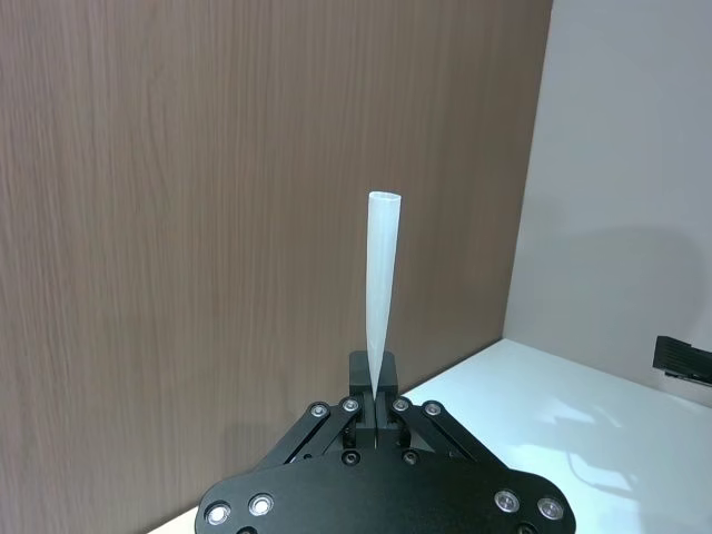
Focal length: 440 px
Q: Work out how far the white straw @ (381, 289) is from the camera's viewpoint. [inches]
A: 5.9 in.
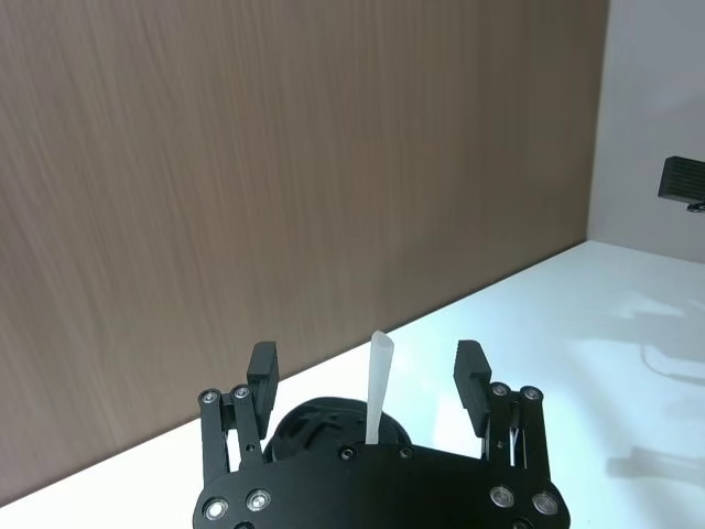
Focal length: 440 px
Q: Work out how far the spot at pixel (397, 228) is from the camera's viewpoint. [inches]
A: 20.7 in.
